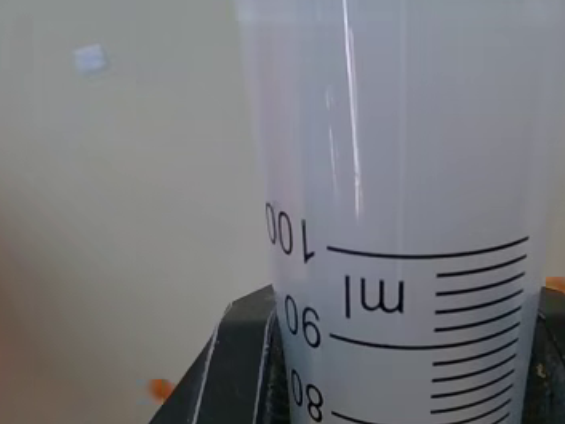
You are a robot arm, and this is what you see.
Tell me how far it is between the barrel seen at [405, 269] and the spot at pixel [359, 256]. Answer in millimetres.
5 millimetres
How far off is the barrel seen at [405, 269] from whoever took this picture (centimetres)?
6.3 centimetres
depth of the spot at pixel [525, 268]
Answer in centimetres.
6.6 centimetres
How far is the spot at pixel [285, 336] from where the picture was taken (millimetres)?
74 millimetres
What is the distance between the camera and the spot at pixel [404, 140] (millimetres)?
60 millimetres
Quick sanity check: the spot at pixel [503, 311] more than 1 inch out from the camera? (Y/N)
Y
